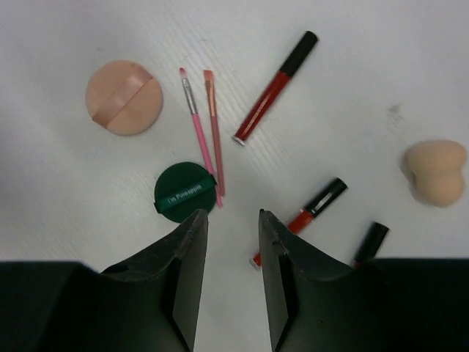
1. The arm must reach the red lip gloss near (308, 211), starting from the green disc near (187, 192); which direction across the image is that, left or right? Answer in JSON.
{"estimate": "right"}
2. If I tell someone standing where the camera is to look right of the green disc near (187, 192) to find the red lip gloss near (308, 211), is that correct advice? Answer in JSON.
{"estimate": "yes"}
